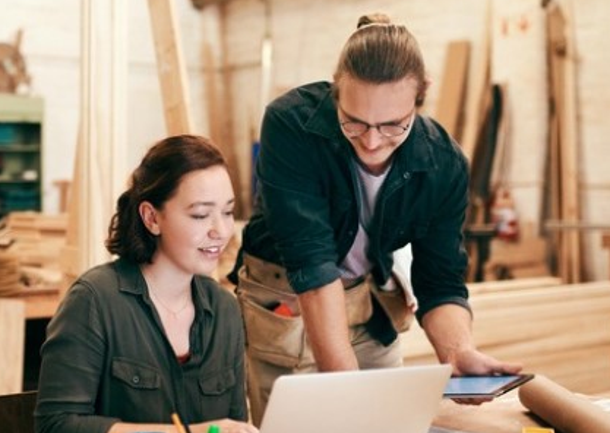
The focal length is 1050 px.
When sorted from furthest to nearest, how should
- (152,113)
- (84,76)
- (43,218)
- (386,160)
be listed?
(152,113) > (43,218) > (84,76) > (386,160)

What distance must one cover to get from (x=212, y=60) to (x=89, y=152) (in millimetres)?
8037

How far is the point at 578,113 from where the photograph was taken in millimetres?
8785

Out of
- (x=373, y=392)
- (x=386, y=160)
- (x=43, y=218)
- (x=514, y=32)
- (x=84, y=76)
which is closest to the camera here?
(x=373, y=392)

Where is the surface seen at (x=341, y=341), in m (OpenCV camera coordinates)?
(0.09, 0.30, 2.49)

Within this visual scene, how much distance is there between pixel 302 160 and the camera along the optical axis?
8.37ft

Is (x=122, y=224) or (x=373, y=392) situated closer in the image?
(x=373, y=392)

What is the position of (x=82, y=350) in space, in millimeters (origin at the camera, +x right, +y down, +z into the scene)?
(-461, 278, 2141)

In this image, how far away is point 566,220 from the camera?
8.64 meters

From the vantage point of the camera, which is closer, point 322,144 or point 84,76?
point 322,144

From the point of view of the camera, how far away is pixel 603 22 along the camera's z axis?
8536mm

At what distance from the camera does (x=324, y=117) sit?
2.54 m

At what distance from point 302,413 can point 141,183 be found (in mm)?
911

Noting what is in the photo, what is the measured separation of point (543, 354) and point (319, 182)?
9.81ft

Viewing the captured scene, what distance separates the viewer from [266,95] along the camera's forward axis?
11.5 metres

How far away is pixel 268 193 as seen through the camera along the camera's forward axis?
2.58m

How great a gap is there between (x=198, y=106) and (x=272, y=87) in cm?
96

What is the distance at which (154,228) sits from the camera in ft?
7.65

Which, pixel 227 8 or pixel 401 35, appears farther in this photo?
pixel 227 8

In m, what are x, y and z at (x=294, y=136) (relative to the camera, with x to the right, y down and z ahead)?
(-0.03, -0.19, 2.56)

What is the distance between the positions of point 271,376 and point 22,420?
85cm

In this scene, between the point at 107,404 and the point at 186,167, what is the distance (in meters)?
0.55

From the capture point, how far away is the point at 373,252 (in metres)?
2.74
